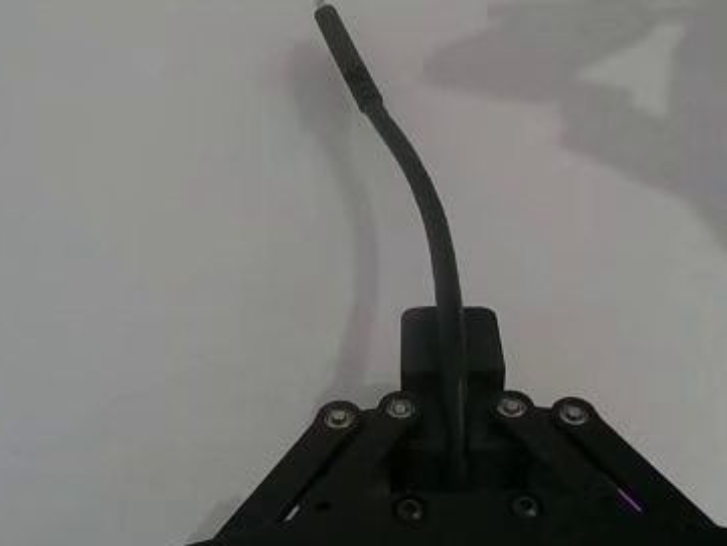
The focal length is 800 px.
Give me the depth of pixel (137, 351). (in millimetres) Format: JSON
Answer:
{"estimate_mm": 195}
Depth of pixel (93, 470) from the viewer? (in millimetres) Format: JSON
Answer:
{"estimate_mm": 180}
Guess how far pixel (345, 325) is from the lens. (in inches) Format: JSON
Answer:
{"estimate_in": 7.7}
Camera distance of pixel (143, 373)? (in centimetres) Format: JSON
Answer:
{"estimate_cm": 19.2}
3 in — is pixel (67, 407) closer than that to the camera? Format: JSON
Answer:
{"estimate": false}
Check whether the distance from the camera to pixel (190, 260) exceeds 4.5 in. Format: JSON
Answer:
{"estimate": true}
